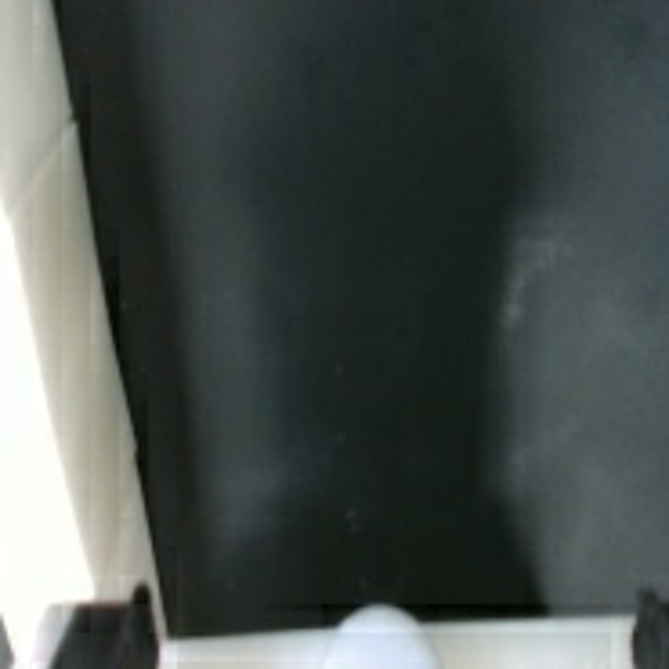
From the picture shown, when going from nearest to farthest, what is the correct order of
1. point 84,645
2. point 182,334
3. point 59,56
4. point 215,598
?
1. point 84,645
2. point 59,56
3. point 182,334
4. point 215,598

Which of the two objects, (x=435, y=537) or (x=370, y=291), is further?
(x=435, y=537)

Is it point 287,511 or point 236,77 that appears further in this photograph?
point 287,511

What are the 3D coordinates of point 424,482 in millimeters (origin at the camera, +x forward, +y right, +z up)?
(154, 25, -23)

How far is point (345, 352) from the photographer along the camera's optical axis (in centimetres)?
14.1

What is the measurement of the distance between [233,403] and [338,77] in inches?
2.16

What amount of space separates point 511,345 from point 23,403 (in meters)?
0.108

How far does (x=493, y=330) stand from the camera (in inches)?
5.46

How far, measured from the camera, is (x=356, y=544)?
0.161m

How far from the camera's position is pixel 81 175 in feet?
0.415

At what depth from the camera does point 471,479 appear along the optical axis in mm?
153

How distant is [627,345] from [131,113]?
0.394 ft

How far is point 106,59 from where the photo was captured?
12.0cm

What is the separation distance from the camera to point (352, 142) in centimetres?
12.5

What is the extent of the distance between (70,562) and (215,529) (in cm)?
4.1

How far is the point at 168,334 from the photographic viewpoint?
140 millimetres

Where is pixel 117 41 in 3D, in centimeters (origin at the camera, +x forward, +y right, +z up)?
(11.9, -4.4, 3.4)

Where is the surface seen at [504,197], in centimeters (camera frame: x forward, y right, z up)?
(12.8, 3.8, 1.7)

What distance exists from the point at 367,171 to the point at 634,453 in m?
0.085

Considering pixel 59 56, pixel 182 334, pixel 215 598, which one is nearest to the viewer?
pixel 59 56

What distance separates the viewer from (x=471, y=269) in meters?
0.134

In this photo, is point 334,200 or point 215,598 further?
point 215,598
